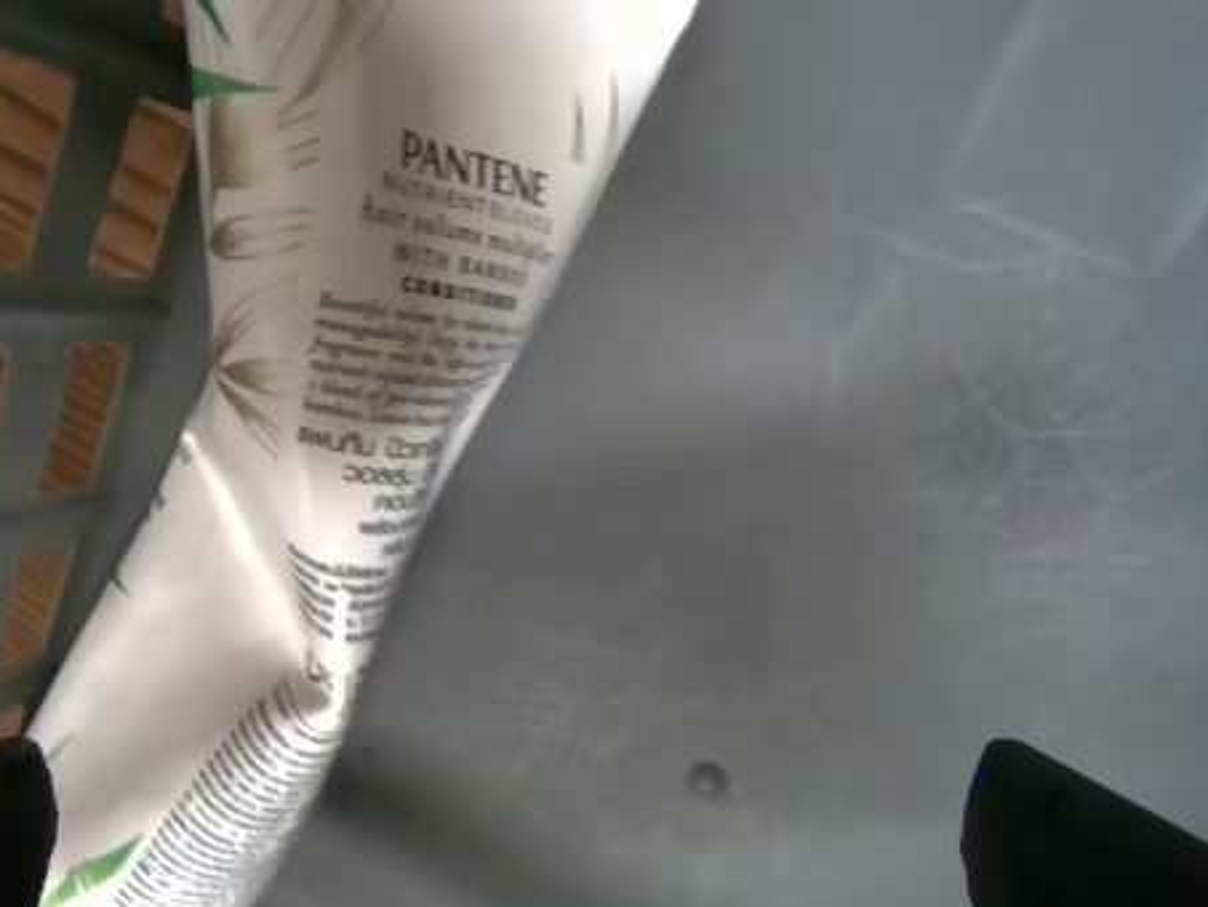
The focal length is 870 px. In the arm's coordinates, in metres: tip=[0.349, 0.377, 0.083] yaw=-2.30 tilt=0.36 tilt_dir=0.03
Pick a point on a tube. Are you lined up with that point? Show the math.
Tube: pixel (417, 121)
Where the gripper would land: (572, 612)
Gap right in the picture ≈ -0.012 m
Gap up in the picture ≈ 0.071 m
Picture right, in the arm's axes = (cos(yaw), sin(yaw)) = (cos(-2.30), sin(-2.30)) = (-0.666, -0.746)
Picture up, in the arm's axes = (-sin(yaw), cos(yaw)) = (0.746, -0.666)
Move = gap right · picture right + gap up · picture up = -0.012 · (-0.666, -0.746) + 0.071 · (0.746, -0.666) = (0.061, -0.038) m
Goal = tip + move = (0.349, 0.377) + (0.061, -0.038) = (0.410, 0.339) m
Distance to move = √(0.061² + (-0.038)²) = 0.072 m
Lined up (within 0.02 m)? 0.072 ≥ 0.02, so no
